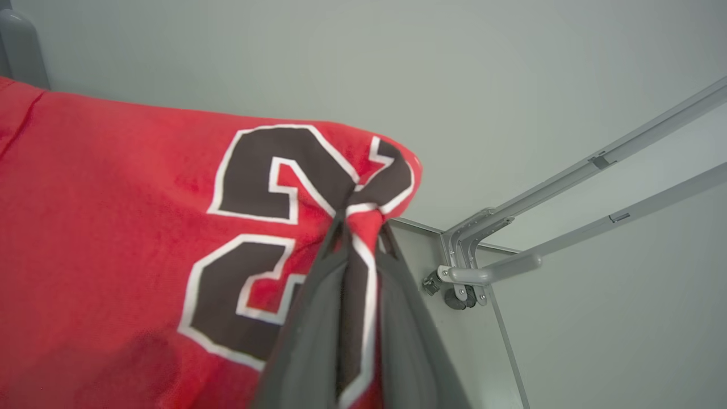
From the lens, pixel (130, 84) is about 0.426 m away.
The distance of pixel (129, 46) from pixel (134, 91) is about 0.075 m.
The depth at pixel (126, 17) is 0.354 m.
The range from the camera to pixel (129, 46) is 0.383 m.
Pixel (134, 73) sits 0.414 m from the camera.
Pixel (134, 73) lies at a distance from pixel (126, 17) of about 0.084 m.
